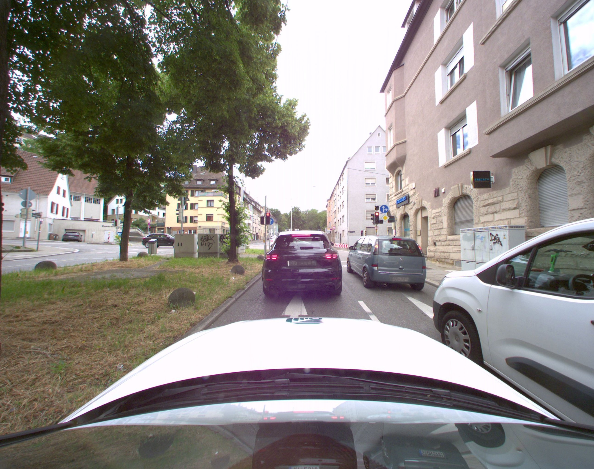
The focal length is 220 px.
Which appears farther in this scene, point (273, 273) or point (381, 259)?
point (381, 259)

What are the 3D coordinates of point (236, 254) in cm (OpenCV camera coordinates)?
(-299, 99, 1027)

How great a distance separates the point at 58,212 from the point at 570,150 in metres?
53.1

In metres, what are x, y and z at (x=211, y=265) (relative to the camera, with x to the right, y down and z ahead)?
(-3.82, 1.34, 9.44)

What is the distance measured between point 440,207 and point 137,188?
14320 mm

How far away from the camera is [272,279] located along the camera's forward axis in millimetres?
4979

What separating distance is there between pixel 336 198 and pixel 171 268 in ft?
147

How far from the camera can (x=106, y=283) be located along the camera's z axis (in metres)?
5.13

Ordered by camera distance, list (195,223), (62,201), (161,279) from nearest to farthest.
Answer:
(161,279), (62,201), (195,223)

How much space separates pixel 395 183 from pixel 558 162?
11.1 meters

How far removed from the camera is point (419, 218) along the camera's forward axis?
1373 centimetres

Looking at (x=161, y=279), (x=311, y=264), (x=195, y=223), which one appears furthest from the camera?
(x=195, y=223)

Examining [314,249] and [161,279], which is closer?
[314,249]

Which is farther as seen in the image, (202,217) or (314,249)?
(202,217)

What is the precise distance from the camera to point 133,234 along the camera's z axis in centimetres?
4374

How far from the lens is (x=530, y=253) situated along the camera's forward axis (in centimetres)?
194

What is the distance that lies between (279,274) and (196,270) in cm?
462

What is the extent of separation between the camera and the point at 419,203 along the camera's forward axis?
13.2 meters

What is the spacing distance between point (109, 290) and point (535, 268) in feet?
24.0

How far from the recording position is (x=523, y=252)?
2.02 metres

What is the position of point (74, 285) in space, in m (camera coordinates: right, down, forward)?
(-5.09, 1.16, 4.99)

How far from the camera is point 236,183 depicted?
10218mm

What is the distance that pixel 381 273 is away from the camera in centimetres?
618
